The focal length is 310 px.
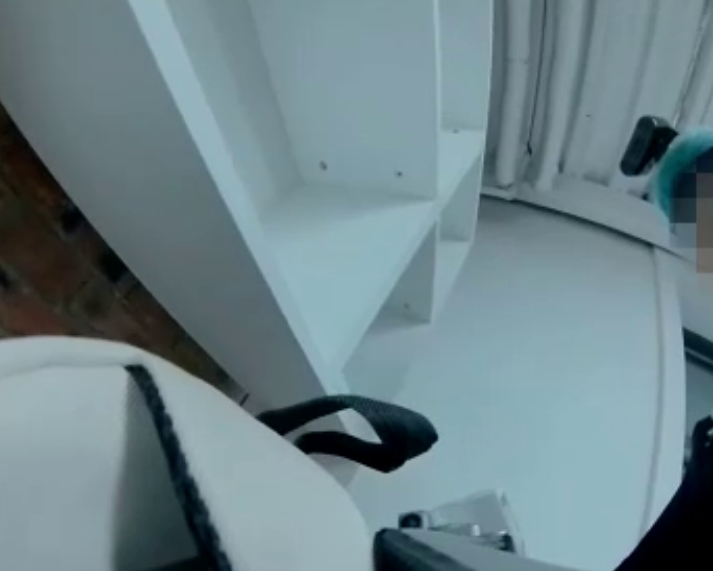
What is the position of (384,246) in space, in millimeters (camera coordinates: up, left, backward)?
(50, -35, -410)

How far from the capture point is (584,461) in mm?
661

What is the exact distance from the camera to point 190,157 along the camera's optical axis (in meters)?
0.140

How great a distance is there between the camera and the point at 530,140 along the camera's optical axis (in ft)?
4.862

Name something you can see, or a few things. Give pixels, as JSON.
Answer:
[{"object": "black top handle", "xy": [349, 432]}, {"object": "padded white strap", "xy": [7, 494]}]

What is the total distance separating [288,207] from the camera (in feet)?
1.672

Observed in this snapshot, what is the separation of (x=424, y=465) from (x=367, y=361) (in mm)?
386

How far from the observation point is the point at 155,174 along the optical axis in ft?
0.535

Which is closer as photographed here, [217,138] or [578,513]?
[217,138]

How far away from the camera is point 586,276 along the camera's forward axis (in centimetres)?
115.4

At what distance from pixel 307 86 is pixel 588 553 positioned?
1133 millimetres

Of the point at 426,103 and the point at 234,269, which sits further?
the point at 426,103

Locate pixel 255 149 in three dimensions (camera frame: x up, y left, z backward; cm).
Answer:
(20.4, 14.4, -45.9)

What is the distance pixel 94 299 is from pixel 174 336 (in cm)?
14.4

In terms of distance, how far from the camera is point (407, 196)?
1.572 feet

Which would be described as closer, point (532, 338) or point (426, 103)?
point (426, 103)

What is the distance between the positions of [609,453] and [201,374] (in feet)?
3.502

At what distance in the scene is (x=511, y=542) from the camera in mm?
144
